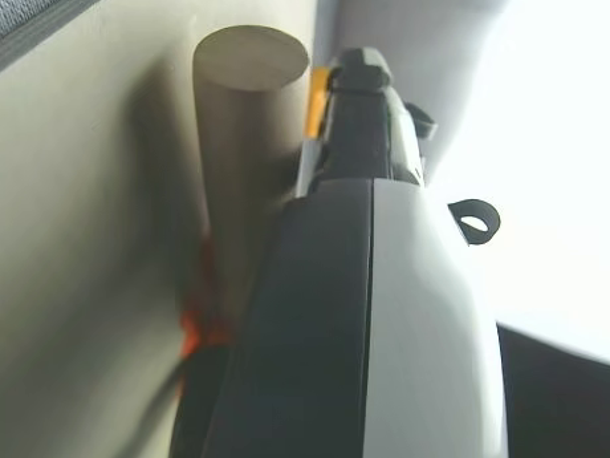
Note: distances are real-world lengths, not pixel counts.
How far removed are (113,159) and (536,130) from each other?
32.9cm

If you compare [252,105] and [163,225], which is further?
[163,225]

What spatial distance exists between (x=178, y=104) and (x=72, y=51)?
0.04 metres

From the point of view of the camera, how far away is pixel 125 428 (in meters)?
0.13

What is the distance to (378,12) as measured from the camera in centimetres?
28.0

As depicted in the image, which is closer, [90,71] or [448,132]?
[90,71]

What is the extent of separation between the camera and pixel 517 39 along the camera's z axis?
279 millimetres

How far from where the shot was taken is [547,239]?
1.332 ft

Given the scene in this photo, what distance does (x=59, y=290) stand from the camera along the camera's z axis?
0.271ft

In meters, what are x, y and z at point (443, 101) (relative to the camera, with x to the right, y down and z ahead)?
(0.101, -0.093, 0.313)

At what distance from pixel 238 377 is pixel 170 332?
96mm

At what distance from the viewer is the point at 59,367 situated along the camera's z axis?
0.293 feet

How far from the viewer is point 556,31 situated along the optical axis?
0.887 feet

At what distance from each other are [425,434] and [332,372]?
0.01 meters

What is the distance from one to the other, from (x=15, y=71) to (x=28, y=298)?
0.129ft

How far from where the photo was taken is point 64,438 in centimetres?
10.0

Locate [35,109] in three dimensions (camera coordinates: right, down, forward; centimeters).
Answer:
(-4.2, -1.9, 6.5)

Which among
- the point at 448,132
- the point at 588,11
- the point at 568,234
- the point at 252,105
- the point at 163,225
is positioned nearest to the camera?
the point at 252,105

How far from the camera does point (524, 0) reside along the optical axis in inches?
10.08

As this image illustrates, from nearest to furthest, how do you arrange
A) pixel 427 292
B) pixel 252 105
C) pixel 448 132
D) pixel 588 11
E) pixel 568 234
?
1. pixel 427 292
2. pixel 252 105
3. pixel 588 11
4. pixel 448 132
5. pixel 568 234

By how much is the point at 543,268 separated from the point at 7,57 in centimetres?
47.3

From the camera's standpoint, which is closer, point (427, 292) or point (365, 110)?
point (427, 292)

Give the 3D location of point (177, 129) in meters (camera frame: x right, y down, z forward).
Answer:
(-0.033, -0.026, 0.109)
